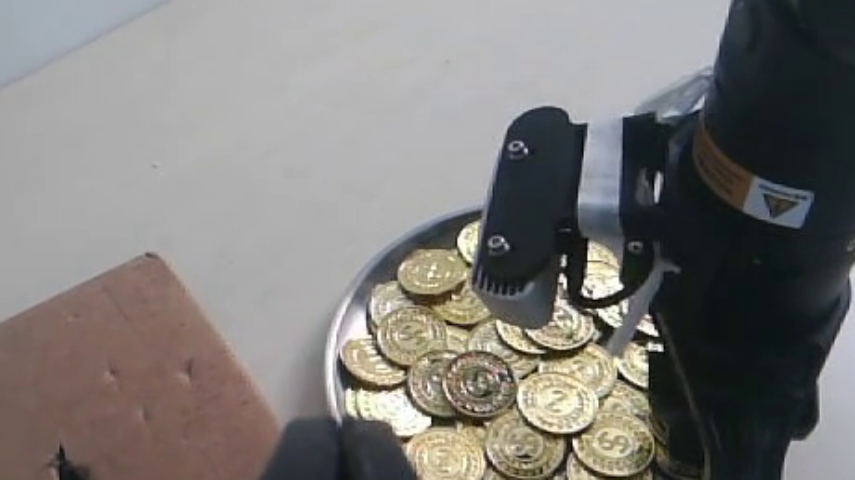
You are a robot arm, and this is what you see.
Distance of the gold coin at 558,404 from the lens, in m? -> It's 0.410 meters away.
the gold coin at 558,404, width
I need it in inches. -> About 1.3 inches across.
